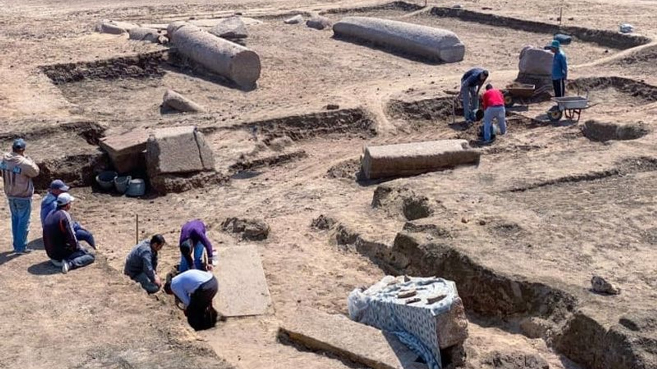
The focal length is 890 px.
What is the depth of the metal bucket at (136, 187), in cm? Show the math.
Endpoints: (126, 188), (145, 188)
Physical size ≈ 30.5 cm
Apparent size = 145 − 126 = 19 px
Distance = focal length × physical size ÷ apparent size = 890 × 30.5 ÷ 19 = 1428.7 cm
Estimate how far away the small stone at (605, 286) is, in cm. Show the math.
Endpoints: (590, 281), (619, 291)
Physical size ≈ 30.2 cm
Apparent size = √((619 − 590)² + (291 − 281)²) = 31 px
Distance = focal length × physical size ÷ apparent size = 890 × 30.2 ÷ 31 = 867.0 cm
